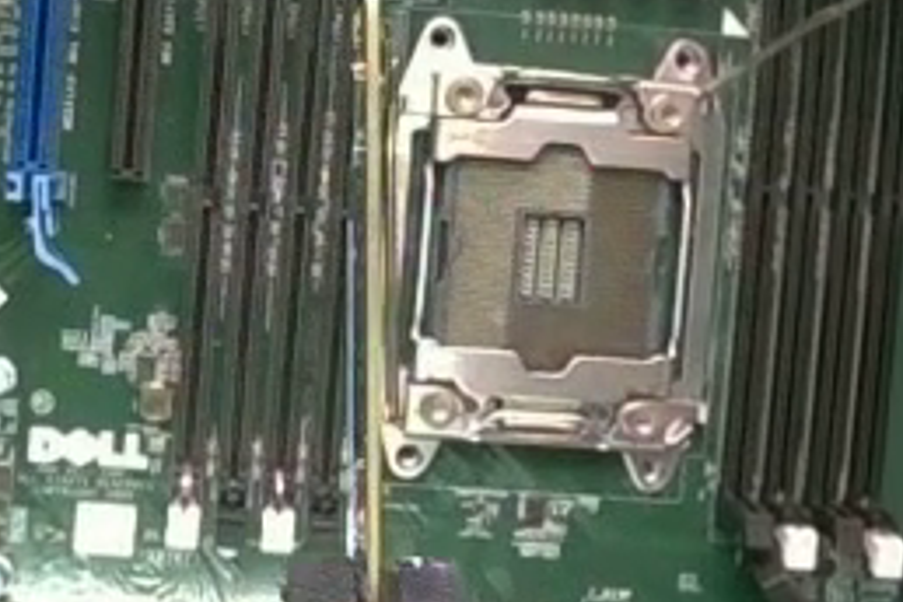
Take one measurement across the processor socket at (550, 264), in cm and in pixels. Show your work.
Real size: about 8.5 cm
Opposite edges: (540, 447), (562, 70)
Size in pixels = sqrt((562 - 540)^2 + (447 - 70)^2) = 378 px
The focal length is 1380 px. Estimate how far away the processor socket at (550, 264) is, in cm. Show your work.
Distance from the camera = focal length * real size / size in pixels = 1380 * 8.5 / 378 = 31.0 cm
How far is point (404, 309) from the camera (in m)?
0.309
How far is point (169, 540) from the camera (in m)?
0.307
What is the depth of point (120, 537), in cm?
30.9
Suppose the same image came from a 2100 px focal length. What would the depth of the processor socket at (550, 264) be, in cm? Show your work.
Distance from the camera = focal length * real size / size in pixels = 2100 * 8.5 / 378 = 47.2 cm
